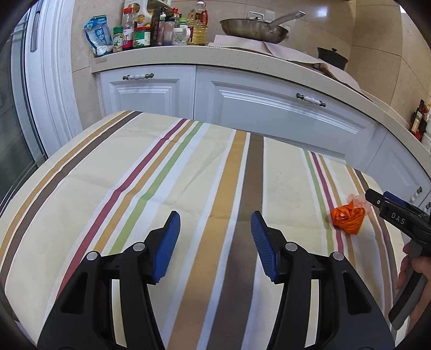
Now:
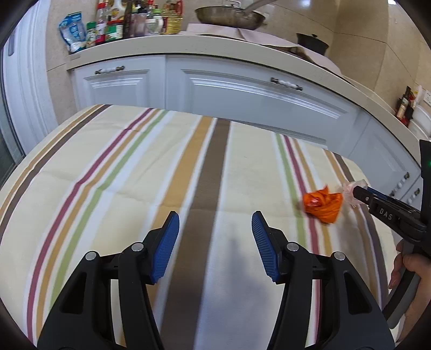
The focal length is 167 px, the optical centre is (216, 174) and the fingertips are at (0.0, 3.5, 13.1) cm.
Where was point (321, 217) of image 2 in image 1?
[346, 229]
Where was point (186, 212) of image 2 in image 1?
[232, 223]
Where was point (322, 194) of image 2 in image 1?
[348, 208]
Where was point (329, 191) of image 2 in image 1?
[354, 205]
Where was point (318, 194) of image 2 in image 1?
[345, 208]
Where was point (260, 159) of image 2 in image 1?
[293, 175]
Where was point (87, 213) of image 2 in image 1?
[130, 223]
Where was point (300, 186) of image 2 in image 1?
[328, 201]
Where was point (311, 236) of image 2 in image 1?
[337, 246]
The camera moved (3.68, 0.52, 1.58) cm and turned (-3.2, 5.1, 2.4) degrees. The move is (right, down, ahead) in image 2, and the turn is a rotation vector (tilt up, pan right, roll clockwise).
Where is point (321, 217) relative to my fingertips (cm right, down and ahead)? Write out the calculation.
Match in image 1: (346, 229)
Lens distortion: too large to triangulate
Estimated depth ≈ 17.5 cm
Right of the camera ≈ 13.3 cm
Down from the camera ≈ 5.5 cm
Offset = (right, down, depth) − fingertips = (13.3, 5.5, 17.5) − (0.0, 3.5, 13.1) = (13.3, 2.0, 4.4) cm
If I closed now, would that point be between the fingertips? no
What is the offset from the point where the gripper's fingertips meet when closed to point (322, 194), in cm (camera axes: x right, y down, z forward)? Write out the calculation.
Match in image 1: (348, 208)
Lens distortion: too large to triangulate
Estimated depth ≈ 17.9 cm
Right of the camera ≈ 13.5 cm
Down from the camera ≈ 2.5 cm
Offset = (right, down, depth) − fingertips = (13.5, 2.5, 17.9) − (0.0, 3.5, 13.1) = (13.5, -1.0, 4.8) cm
If I closed now, would that point be between the fingertips? no
